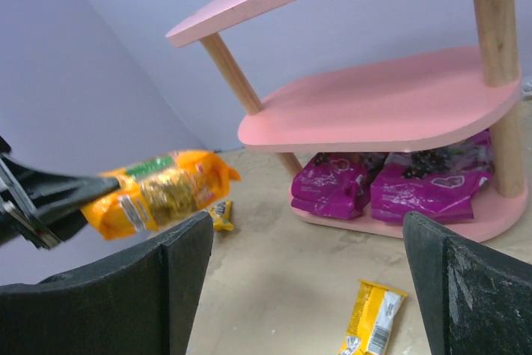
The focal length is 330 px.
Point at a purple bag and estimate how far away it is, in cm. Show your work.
Pixel: (436, 195)
Edges: (371, 190), (491, 173)
Size in the image = sqrt((491 - 371)**2 + (190 - 173)**2) = 121 px
True size ~ 14.3 cm
Depth = focal length * true size / size in the image = 330 * 14.3 / 121 = 39.0 cm
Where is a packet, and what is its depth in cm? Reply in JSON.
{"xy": [173, 183], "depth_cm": 37.5}
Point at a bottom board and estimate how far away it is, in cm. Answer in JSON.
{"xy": [497, 210], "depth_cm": 40.5}
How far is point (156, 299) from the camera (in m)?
0.10
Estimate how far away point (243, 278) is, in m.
0.56
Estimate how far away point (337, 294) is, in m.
0.46
